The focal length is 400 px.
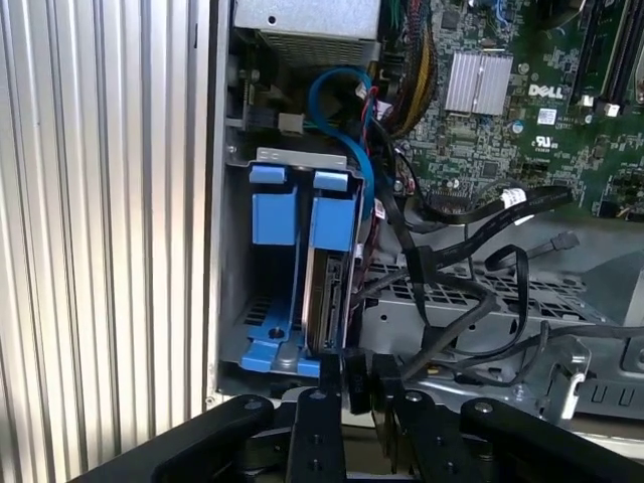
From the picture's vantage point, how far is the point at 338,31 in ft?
0.557

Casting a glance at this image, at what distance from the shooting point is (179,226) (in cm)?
37.1

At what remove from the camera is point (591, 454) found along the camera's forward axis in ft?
0.264

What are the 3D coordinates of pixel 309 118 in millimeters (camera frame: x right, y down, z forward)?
(-8, -81, 251)

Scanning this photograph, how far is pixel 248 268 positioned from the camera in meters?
0.274

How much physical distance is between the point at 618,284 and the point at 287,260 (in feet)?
0.805

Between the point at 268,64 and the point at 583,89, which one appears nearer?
the point at 268,64

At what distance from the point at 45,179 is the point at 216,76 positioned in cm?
28.3

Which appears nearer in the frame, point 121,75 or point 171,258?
point 121,75

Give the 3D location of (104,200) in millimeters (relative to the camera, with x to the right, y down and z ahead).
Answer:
(-203, -42, 367)

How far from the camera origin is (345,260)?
0.212 m

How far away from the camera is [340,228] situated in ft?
0.661

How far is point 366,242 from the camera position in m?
0.277

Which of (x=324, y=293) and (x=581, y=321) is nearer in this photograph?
(x=324, y=293)

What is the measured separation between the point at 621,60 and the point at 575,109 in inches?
1.55

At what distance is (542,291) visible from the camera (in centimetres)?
32.3

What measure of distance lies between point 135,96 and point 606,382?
43.0 centimetres

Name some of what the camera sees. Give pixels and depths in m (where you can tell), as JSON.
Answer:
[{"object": "blue carrier rail", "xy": [332, 215], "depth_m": 0.200}, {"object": "looped blue cable", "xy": [366, 176]}, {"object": "small black plug", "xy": [358, 390], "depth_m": 0.142}, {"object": "disk", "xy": [328, 297], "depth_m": 0.218}]
